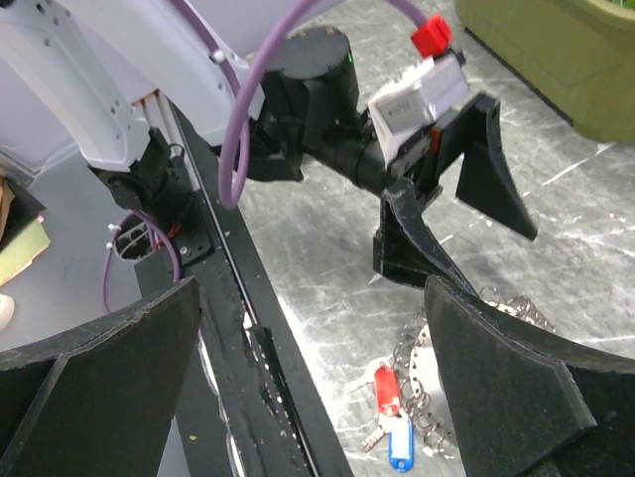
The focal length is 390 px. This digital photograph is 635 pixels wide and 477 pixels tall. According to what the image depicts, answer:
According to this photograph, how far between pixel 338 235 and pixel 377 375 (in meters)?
0.17

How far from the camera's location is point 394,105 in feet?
0.77

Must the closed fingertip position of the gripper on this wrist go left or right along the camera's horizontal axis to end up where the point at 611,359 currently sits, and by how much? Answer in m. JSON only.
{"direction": "right", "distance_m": 0.060}

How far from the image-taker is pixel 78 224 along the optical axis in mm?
616

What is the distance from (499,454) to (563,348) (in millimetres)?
29

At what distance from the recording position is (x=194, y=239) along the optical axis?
532mm

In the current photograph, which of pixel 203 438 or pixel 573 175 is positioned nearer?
pixel 203 438

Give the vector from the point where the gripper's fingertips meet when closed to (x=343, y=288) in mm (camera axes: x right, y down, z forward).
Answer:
(27, 41, 301)

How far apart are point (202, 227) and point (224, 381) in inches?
8.34

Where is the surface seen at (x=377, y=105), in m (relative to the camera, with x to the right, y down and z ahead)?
(0.033, -0.082, 0.243)

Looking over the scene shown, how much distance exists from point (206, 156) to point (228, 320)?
28.3 cm

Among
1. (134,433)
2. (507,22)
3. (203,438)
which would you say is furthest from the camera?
(507,22)

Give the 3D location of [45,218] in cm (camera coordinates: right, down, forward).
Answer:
(-46.7, -3.1, 64.4)

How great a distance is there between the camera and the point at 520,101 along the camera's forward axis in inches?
19.91

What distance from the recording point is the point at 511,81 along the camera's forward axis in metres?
0.52

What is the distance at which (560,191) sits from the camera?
43.5 centimetres

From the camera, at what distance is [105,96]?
1.214 ft

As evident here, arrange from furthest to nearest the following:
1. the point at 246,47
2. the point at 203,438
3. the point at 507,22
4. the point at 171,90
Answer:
the point at 246,47, the point at 507,22, the point at 203,438, the point at 171,90

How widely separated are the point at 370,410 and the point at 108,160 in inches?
14.87

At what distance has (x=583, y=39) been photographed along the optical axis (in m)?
0.37

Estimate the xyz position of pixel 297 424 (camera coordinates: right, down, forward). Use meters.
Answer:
(-0.028, 0.192, 0.397)

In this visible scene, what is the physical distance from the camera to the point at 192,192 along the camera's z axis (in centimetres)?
57.8

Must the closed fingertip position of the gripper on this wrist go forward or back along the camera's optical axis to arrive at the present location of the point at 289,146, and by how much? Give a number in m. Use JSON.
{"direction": "forward", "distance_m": 0.193}

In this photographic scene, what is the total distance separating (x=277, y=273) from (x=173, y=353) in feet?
1.18

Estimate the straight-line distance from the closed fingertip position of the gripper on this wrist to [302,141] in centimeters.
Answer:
21.8

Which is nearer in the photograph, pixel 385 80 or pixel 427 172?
pixel 427 172

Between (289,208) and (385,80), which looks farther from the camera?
(385,80)
